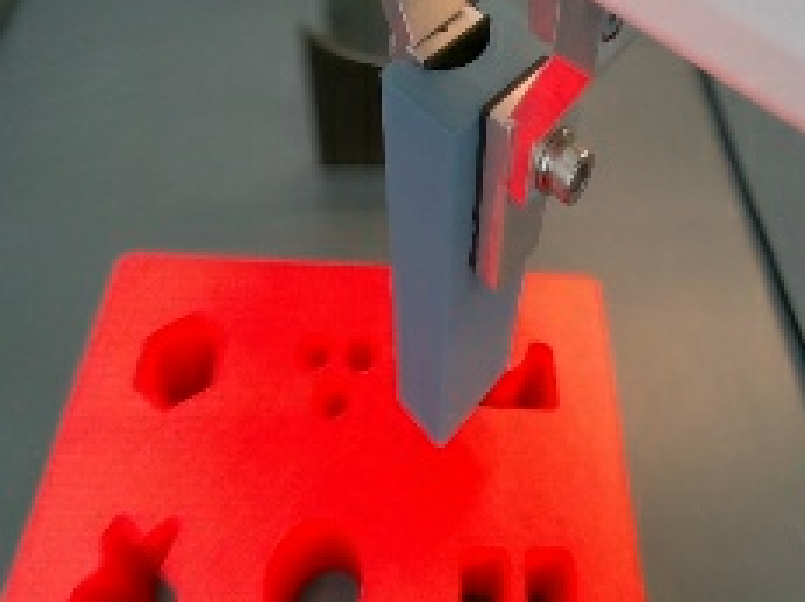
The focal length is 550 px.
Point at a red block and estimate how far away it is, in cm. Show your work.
Pixel: (236, 435)
Endpoints: (33, 516), (631, 516)
Apparent size = 631 - 33 = 598 px
Physical size ≈ 22.6 cm
Depth = focal length · physical size / apparent size = 550 · 22.6 / 598 = 20.8 cm
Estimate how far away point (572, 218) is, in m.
0.348
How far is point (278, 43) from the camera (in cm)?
41.4
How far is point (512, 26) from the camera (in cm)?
13.4
